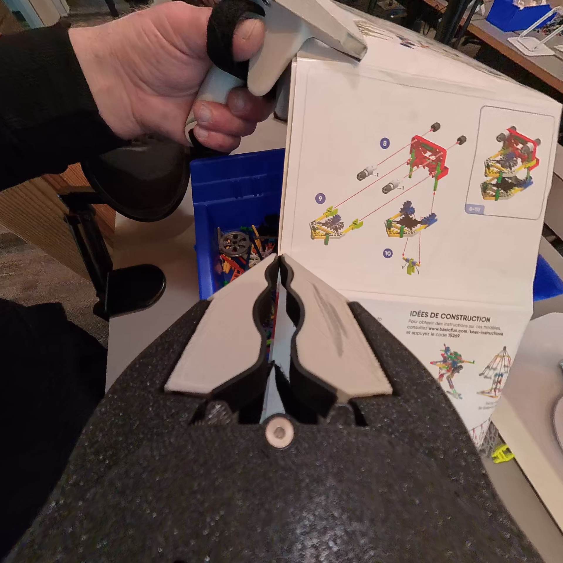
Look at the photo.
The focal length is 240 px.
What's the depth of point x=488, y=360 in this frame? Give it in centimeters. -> 15.9 centimeters
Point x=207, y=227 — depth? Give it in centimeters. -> 27.3 centimeters
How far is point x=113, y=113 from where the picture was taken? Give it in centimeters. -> 19.8 centimeters
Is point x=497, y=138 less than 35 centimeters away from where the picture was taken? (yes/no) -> yes
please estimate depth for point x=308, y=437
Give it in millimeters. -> 51 millimeters
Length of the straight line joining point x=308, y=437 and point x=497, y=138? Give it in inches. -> 8.2 inches
